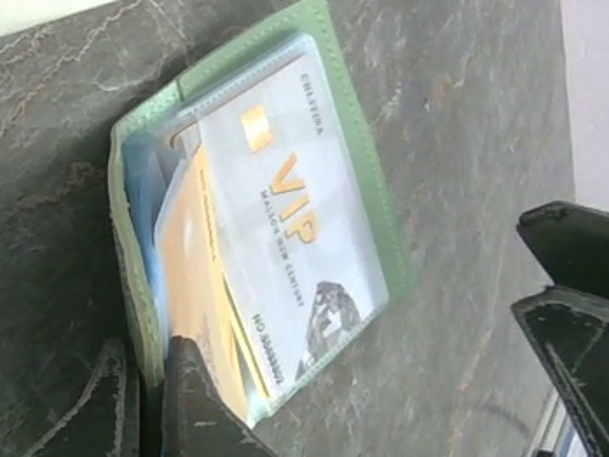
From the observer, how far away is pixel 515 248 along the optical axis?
1.606 ft

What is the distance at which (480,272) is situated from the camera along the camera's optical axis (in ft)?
1.41

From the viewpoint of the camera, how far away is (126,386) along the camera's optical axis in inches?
4.32

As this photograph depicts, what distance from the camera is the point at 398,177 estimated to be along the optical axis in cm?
32.9

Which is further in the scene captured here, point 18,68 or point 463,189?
point 463,189

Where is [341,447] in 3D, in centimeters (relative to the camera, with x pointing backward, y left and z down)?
(-28.7, -1.3, 8.2)

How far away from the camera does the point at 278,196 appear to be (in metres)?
0.21

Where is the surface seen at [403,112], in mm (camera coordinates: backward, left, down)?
(-333, -40, -49)

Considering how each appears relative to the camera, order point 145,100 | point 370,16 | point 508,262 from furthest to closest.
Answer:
point 508,262, point 370,16, point 145,100

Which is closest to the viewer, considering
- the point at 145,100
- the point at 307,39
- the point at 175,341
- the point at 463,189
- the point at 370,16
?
the point at 175,341

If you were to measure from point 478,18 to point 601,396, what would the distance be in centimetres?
26.2

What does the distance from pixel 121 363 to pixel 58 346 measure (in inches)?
1.88

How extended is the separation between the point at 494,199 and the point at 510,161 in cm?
3.8

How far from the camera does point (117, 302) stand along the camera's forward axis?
0.18 m

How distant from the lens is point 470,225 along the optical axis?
16.26 inches

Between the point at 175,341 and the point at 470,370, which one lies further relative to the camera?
the point at 470,370

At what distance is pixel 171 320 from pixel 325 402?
146mm

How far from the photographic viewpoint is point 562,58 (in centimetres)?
58.8

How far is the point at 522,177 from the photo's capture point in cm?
50.2

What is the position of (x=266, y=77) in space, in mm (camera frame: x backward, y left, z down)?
(-208, 11, -41)

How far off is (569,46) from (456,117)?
0.901ft

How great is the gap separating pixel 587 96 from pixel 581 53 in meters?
0.04
